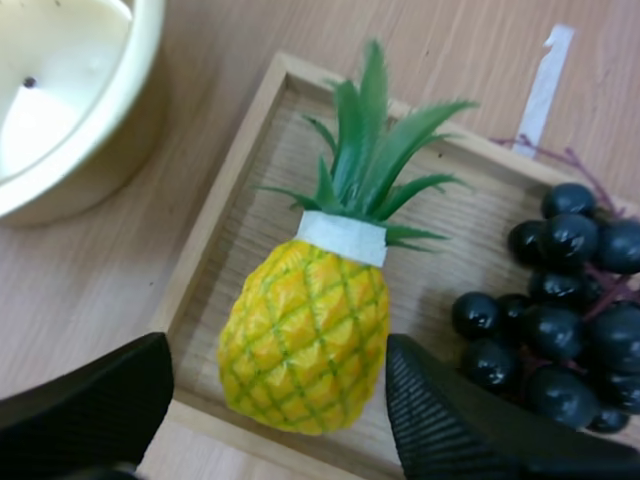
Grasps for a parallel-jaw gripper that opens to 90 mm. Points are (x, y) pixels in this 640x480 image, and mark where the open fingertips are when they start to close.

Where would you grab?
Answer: [[255, 214], [413, 283]]

